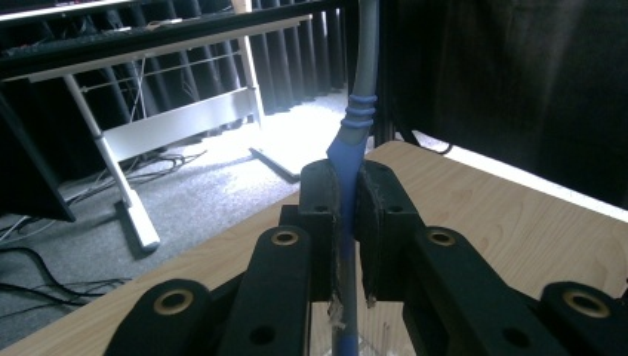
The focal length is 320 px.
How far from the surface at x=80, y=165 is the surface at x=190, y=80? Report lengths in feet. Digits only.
2.4
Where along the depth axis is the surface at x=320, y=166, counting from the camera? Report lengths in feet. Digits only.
0.3
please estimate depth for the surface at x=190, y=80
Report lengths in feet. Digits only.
5.7
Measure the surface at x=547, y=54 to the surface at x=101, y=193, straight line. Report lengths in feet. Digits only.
6.5
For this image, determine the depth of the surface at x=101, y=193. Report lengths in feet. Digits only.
5.3
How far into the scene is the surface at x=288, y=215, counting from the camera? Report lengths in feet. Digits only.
0.3
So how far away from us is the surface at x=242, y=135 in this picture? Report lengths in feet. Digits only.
6.7
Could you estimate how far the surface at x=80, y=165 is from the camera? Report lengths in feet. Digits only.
5.5
